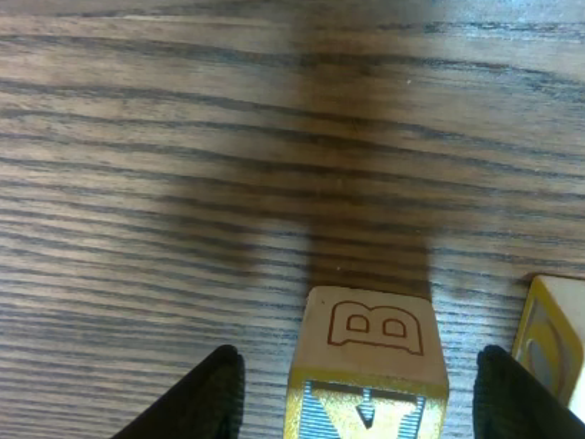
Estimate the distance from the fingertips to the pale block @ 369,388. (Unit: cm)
1.1 cm
